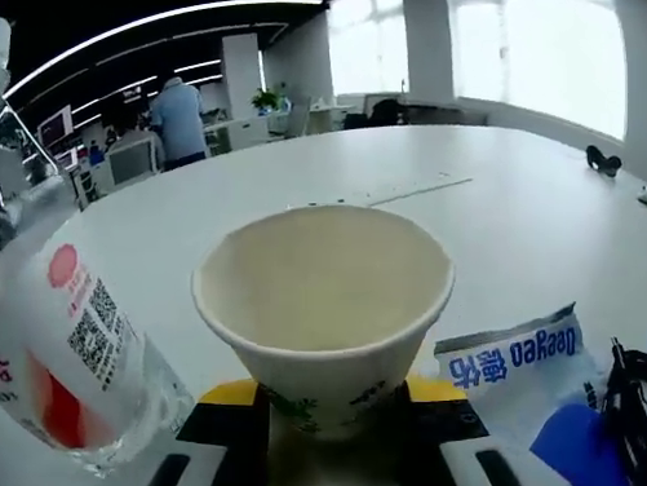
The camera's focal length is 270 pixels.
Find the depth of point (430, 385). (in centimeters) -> I'd say 8.3 cm.
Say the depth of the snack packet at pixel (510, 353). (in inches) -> 3.9 in or so.
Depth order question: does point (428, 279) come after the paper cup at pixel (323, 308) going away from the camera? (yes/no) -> No
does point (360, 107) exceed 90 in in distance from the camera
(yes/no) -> Yes
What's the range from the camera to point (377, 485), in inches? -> It's roughly 3.0 in from the lens.
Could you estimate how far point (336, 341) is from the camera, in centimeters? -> I'd estimate 11.0 cm.
